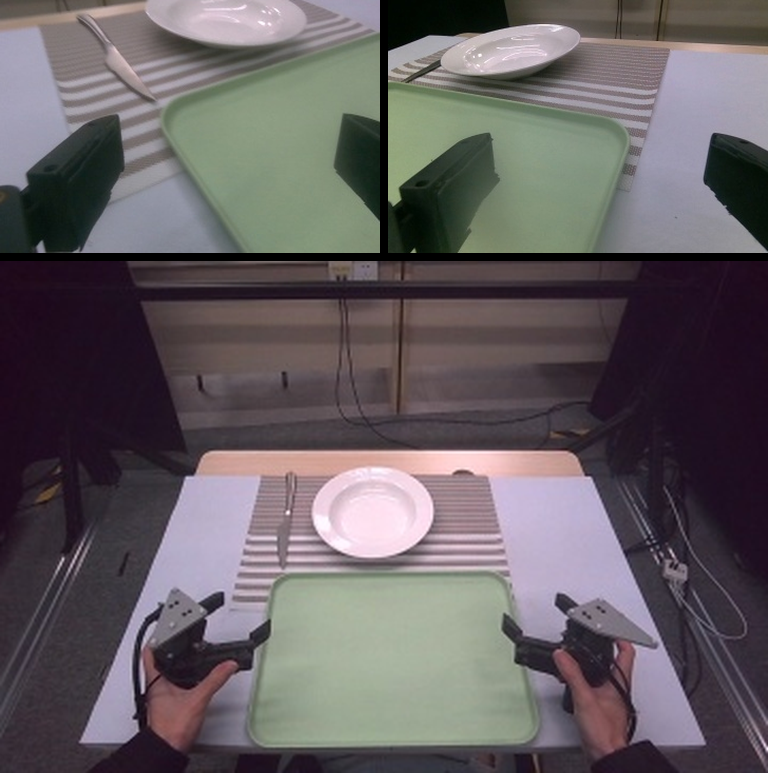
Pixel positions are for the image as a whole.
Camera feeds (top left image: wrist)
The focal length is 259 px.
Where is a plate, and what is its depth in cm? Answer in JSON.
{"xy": [226, 13], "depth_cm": 39.4}
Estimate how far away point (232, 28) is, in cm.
36.0
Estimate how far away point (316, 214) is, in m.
0.169
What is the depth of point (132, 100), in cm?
23.8
